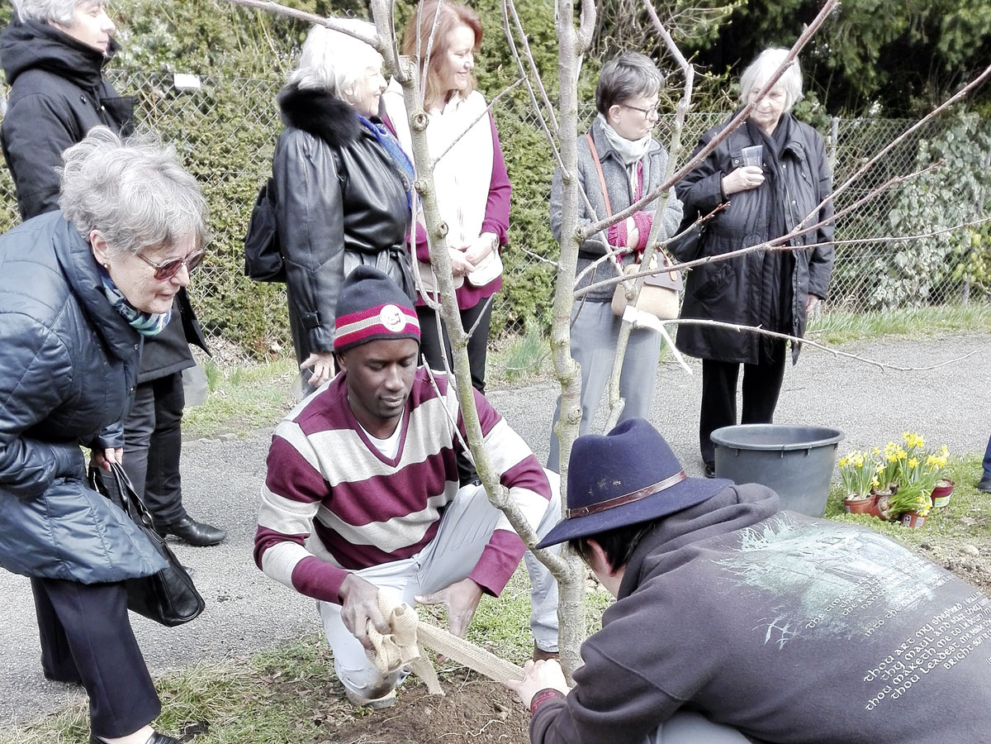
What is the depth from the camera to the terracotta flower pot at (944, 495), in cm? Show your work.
Edges: (946, 478), (937, 508)
True size parallel to the image plane ≈ 14.2 cm
Size in the image = √((946 − 937)² + (508 − 478)²) = 31 px
Focal length ≈ 970 px
Distance = focal length × true size ÷ size in the image = 970 × 14.2 ÷ 31 = 444.3 cm
